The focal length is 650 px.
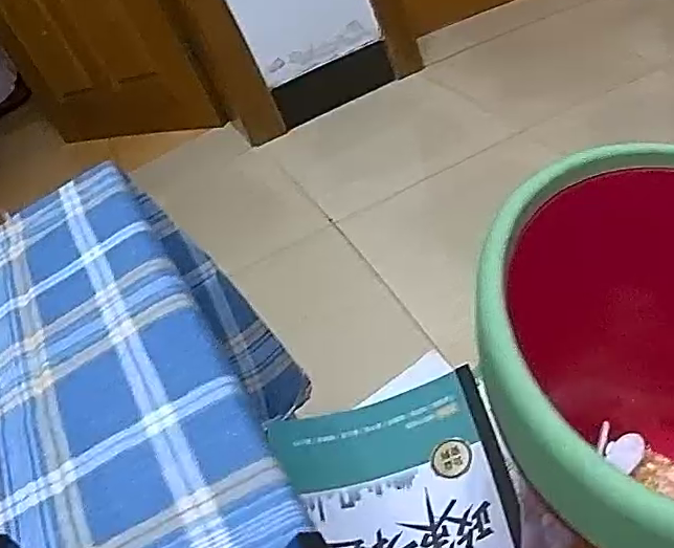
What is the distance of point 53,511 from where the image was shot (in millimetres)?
219

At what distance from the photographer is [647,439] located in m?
0.42

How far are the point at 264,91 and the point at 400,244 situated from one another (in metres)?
0.65

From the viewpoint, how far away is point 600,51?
1.59m

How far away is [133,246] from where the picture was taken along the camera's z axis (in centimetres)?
34.4

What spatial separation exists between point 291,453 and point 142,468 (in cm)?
31.7

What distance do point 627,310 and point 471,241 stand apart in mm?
781

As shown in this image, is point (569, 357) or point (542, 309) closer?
point (542, 309)

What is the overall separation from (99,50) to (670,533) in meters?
2.00

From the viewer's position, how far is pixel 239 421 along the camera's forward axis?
229 mm

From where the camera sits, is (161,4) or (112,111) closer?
(161,4)

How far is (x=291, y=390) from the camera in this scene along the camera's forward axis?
1.884ft

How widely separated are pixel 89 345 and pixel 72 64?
1.93 metres

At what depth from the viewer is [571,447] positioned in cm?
20.6

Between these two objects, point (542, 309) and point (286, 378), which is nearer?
point (542, 309)

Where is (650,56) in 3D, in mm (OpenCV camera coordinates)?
(872, -597, 1517)

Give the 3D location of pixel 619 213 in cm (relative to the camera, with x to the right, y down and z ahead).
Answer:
(16.2, -3.9, 34.0)

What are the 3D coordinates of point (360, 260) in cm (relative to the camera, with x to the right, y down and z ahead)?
(4.4, -2.5, 119.2)

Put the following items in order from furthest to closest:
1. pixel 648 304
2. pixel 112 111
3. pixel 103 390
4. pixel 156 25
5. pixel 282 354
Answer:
1. pixel 112 111
2. pixel 156 25
3. pixel 282 354
4. pixel 648 304
5. pixel 103 390

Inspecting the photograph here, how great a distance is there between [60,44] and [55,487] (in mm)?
2005

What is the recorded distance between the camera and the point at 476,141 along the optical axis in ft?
4.57

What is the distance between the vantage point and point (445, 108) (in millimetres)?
1547

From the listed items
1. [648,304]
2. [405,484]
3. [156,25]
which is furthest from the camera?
[156,25]
